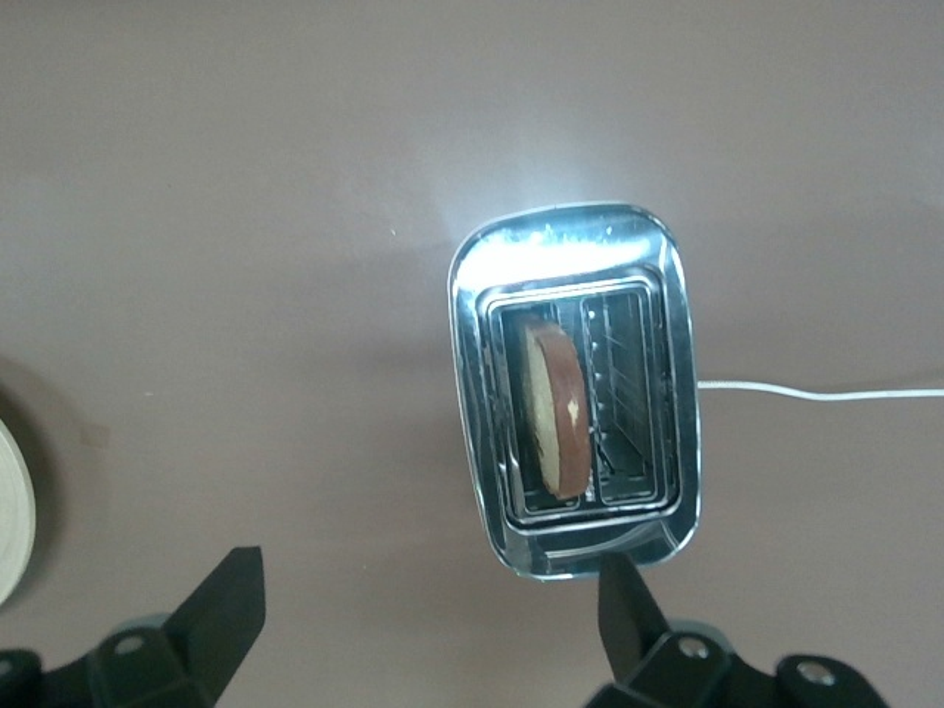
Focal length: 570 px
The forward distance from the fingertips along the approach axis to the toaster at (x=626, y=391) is 276mm.
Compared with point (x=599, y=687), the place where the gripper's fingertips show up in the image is higher.
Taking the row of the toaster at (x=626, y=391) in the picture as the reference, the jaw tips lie below it.
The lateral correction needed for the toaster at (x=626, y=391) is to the right.
